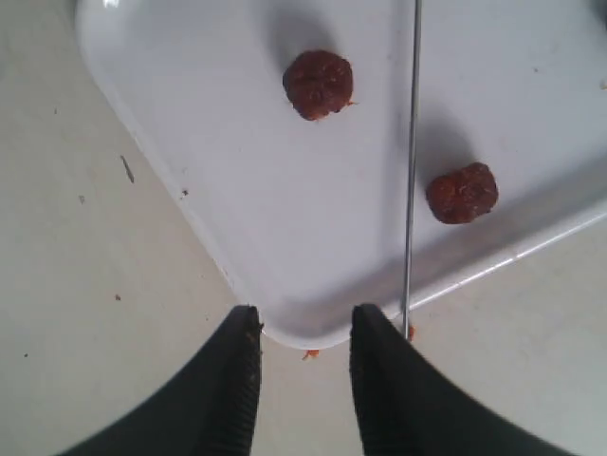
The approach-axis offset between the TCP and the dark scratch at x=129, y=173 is 12.3 cm.
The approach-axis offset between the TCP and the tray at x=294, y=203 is 9.9 cm.
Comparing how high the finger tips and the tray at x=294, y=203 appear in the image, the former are lower.
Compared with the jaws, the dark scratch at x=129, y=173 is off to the left.
